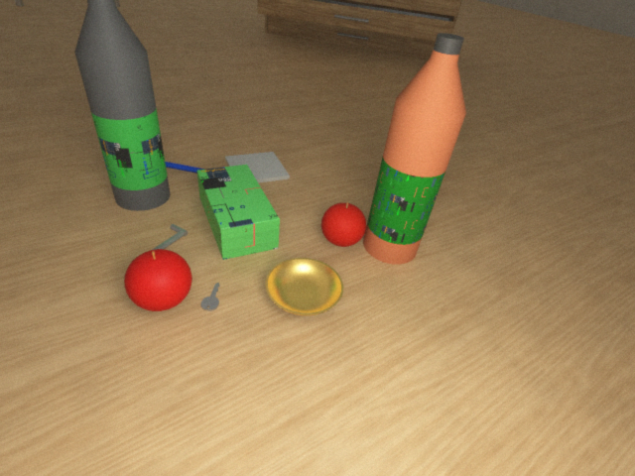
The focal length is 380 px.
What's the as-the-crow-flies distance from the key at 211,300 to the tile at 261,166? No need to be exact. About 356 mm, straight-line.
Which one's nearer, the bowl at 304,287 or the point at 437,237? The bowl at 304,287, I think.
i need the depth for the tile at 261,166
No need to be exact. About 771 mm from the camera.
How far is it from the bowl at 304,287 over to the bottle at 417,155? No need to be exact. They're about 229 mm apart.
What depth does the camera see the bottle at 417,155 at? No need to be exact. Its depth is about 479 mm.
